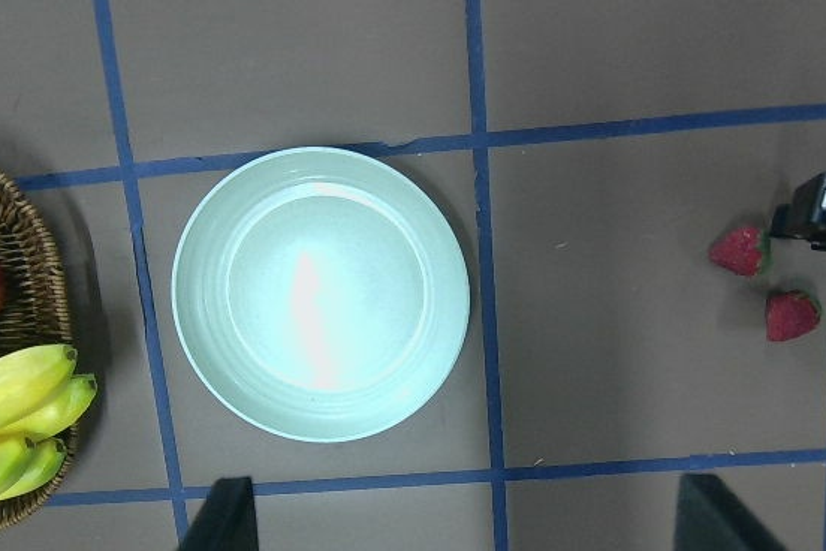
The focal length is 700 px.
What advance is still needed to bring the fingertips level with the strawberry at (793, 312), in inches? 11.7 in.
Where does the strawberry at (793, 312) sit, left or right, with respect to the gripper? Right.
